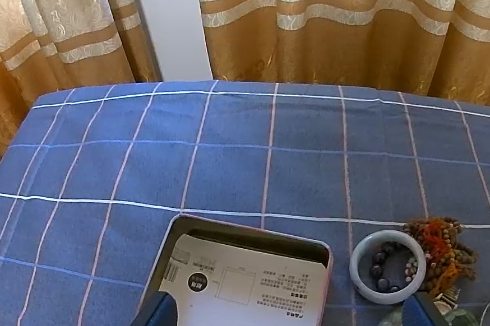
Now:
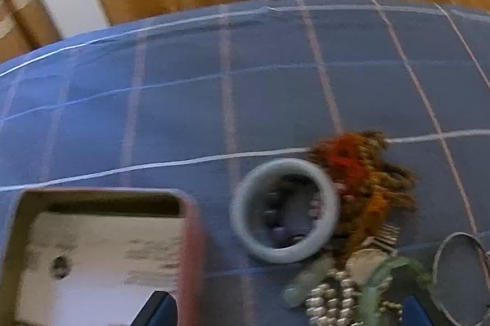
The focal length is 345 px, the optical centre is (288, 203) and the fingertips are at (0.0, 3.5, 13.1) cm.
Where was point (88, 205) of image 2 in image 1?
[230, 237]
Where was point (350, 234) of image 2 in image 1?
[429, 290]
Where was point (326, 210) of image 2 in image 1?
[417, 272]
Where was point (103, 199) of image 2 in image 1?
[251, 236]
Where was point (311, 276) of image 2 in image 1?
[400, 316]
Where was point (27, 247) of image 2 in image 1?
[169, 261]
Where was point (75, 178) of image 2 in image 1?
[215, 212]
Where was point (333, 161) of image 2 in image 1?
[425, 237]
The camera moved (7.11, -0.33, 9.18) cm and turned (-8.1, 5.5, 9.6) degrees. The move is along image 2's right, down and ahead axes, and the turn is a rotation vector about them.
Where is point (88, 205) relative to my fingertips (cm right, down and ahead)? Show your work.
Same point in image 1: (230, 237)
Lens distortion: too large to triangulate
Depth by eye ≈ 23.2 cm
Right of the camera ≈ -15.3 cm
Down from the camera ≈ 0.2 cm
Offset = (right, down, depth) − fingertips = (-15.3, 0.2, 23.2) − (0.0, 3.5, 13.1) = (-15.3, -3.3, 10.1) cm
Between the fingers? no
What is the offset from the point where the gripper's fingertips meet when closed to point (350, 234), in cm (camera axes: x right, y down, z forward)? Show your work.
Same point in image 1: (429, 290)
Lens distortion: too large to triangulate
Depth by eye ≈ 22.8 cm
Right of the camera = (x − centre x) × depth / focal length = (350 − 288) × 22.8 / 345 = 4.1 cm
Down from the camera = (y − centre y) × depth / focal length = (234 − 203) × 22.8 / 345 = 2.0 cm
Offset = (right, down, depth) − fingertips = (4.1, 2.0, 22.8) − (0.0, 3.5, 13.1) = (4.1, -1.5, 9.7) cm
Between the fingers? no
